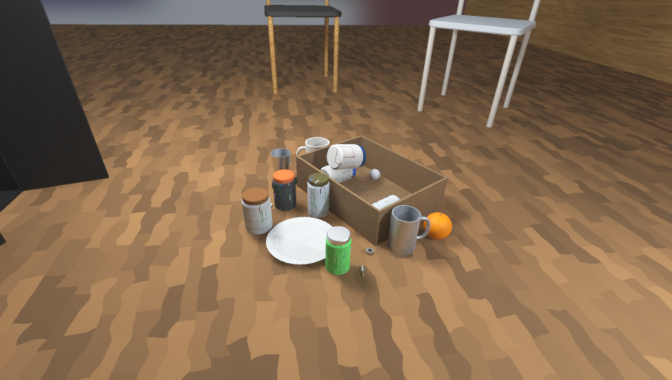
Question: If you measured from the camera, would the jar at (x=345, y=157) or the mug at (x=405, y=230) be closer? Use a full sentence.
Answer: Between the jar at (x=345, y=157) and the mug at (x=405, y=230), the one that comes first in depth is the mug.

Question: Checking: how far is the jar at (x=345, y=157) from the mug at (x=405, y=230)? Use a full sentence.
Answer: The jar at (x=345, y=157) and the mug at (x=405, y=230) are 344 millimetres apart.

Question: Depth reading at the point at (x=276, y=194)? Use a full sentence.
Answer: Seen from the camera, the point at (x=276, y=194) lies at a depth of 1062 millimetres.

Question: what is distance of the point at (x=314, y=189) to the camera
Use a full sentence.
Answer: The distance from the camera to the point at (x=314, y=189) is 1007 millimetres.

Question: How far from the camera would you say the point at (x=125, y=271) is? Use a full sentence.
Answer: The range from the camera to the point at (x=125, y=271) is 862 millimetres.

Question: Along the optical axis, what's the offset from the point at (x=344, y=267) to the point at (x=364, y=185)? Use a full sentence.
Answer: The point at (x=364, y=185) is more remote from the camera than the point at (x=344, y=267) by 379 millimetres.

